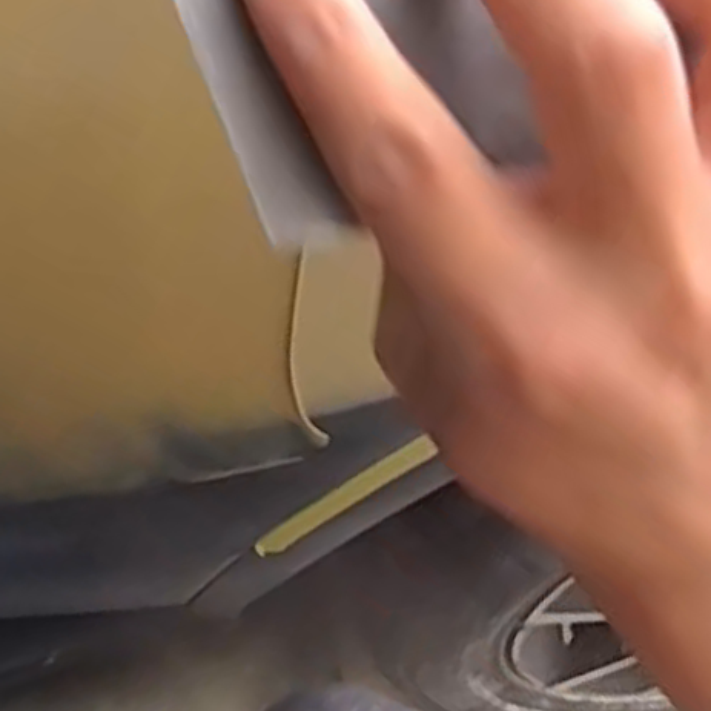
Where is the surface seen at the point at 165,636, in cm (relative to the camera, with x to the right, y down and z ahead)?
(-15.1, 21.7, 76.2)

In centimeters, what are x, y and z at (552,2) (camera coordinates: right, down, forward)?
(2.9, -5.2, 14.1)

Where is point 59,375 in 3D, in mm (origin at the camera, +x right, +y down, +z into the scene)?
(-107, 7, 336)

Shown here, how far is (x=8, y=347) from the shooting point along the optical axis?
32.0 centimetres

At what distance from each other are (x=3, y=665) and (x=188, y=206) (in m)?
0.490

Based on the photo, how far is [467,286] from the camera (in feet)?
0.524

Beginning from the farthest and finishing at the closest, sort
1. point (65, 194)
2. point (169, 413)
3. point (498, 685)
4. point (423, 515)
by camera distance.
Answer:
1. point (498, 685)
2. point (423, 515)
3. point (169, 413)
4. point (65, 194)

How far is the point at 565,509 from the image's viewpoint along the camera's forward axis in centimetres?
19.4

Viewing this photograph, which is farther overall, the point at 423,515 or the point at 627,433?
the point at 423,515

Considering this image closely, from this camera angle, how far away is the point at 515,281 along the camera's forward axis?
16.0 cm

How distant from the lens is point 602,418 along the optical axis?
0.172 metres

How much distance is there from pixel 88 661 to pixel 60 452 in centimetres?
41.5

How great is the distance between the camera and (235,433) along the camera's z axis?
39.3 centimetres

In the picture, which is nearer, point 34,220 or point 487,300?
point 487,300

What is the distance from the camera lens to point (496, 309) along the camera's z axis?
0.530 feet

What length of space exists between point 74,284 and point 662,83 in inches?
8.32

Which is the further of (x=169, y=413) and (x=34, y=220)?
(x=169, y=413)

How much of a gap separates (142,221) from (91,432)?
0.381ft

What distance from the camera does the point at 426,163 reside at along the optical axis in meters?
0.149

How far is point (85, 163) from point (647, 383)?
173 mm

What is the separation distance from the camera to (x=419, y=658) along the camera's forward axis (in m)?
0.691

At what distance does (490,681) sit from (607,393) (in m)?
0.655

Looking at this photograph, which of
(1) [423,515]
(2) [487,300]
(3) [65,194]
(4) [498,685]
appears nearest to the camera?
(2) [487,300]
